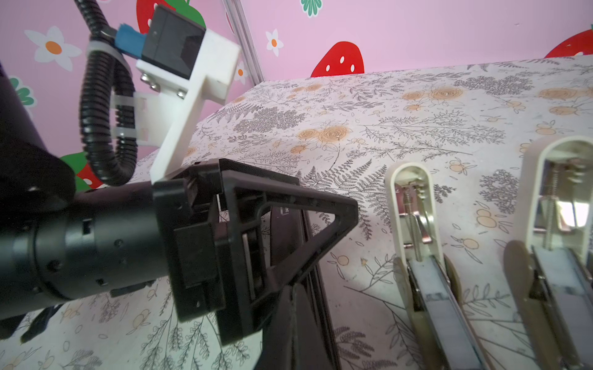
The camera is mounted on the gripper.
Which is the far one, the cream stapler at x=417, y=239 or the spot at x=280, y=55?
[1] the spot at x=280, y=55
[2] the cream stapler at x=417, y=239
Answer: 1
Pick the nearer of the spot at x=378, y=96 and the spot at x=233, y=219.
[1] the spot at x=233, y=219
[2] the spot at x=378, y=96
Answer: 1
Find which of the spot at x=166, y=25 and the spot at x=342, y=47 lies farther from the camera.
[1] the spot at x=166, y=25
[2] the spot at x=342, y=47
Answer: 2
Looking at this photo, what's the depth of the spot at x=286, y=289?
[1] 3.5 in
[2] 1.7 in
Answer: 1
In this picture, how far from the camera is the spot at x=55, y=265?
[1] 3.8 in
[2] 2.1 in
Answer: 1
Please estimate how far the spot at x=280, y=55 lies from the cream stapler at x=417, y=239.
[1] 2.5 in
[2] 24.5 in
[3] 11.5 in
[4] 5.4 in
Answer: 2
